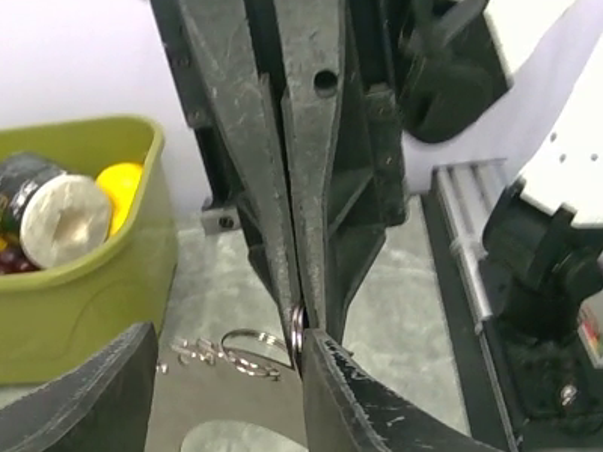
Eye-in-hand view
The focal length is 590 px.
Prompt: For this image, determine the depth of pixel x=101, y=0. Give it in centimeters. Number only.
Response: 67.4

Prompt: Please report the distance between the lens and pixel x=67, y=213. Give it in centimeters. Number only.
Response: 57.2

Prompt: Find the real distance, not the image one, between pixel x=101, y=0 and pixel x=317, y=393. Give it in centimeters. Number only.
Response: 67.5

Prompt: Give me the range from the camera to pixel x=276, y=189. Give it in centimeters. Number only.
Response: 16.8

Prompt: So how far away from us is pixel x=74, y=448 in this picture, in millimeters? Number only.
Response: 76

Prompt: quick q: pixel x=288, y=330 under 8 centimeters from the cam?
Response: nope

